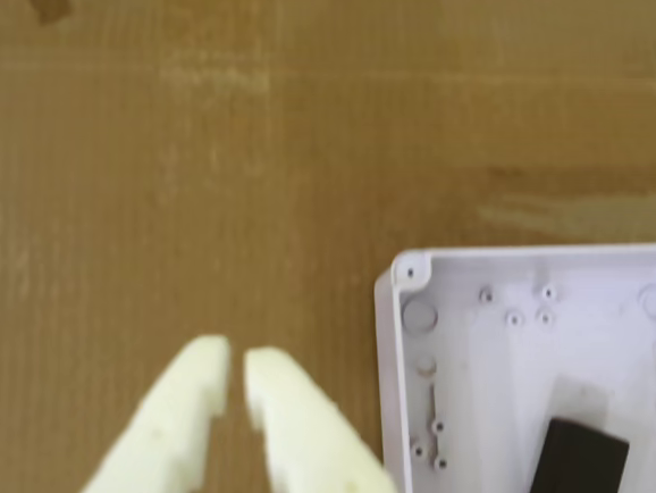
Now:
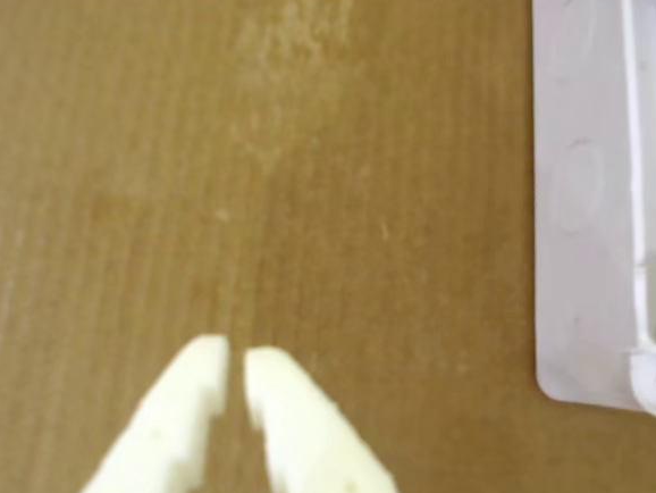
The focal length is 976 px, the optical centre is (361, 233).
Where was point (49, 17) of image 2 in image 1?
[11, 409]
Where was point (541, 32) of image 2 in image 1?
[379, 358]
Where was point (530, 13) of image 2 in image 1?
[373, 331]
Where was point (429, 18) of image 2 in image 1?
[295, 352]
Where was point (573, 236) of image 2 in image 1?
out of view
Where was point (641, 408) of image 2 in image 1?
out of view
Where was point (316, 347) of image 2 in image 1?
out of view
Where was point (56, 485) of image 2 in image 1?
out of view
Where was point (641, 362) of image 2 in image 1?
out of view
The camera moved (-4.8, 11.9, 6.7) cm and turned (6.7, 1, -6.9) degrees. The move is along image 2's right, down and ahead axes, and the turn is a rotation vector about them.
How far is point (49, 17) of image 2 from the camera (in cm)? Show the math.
In image 1: (11, 409)
Lens distortion: small
Without the rotation = (11, 409) rotated by (-6.7, -1, 6.9) degrees = (-44, 485)
Shift in y = 485 − 17 = 468 px
Pixels from centre = 485 − 233 = 252 px
Depth = (focal length × move down − pixels from centre × move ahead) ÷ shift = (976 × 11.9 − 252 × 6.7) ÷ 468 = (11614.4 − 1688.4) ÷ 468 = 9926 ÷ 468 = 21.2 cm
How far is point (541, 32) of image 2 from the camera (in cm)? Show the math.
In image 1: (379, 358)
Lens distortion: small
Without the rotation = (379, 358) rotated by (-6.7, -1, 6.9) degrees = (340, 476)
Shift in y = 476 − 32 = 444 px
Pixels from centre = 476 − 233 = 243 px
Depth = (focal length × move down − pixels from centre × move ahead) ÷ shift = (976 × 11.9 − 243 × 6.7) ÷ 444 = (11614.4 − 1628.1) ÷ 444 = 9986.3 ÷ 444 = 22.5 cm
